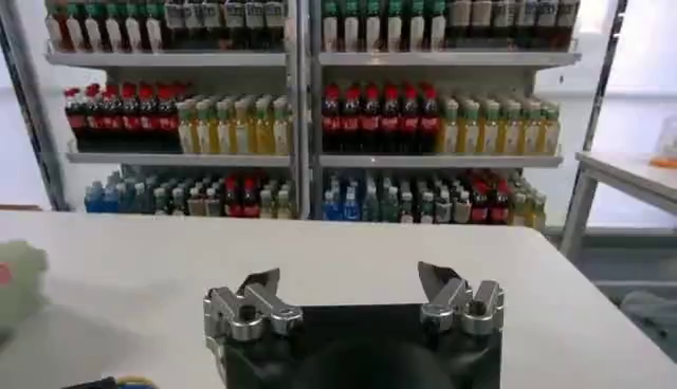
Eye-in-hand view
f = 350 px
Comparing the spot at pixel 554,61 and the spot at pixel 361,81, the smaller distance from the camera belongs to the spot at pixel 554,61.
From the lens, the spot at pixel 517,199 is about 132 cm away.
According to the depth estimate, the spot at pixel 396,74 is 147 cm from the camera.
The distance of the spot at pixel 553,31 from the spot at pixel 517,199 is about 59 cm.
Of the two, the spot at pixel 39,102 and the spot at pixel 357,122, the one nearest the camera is the spot at pixel 357,122.
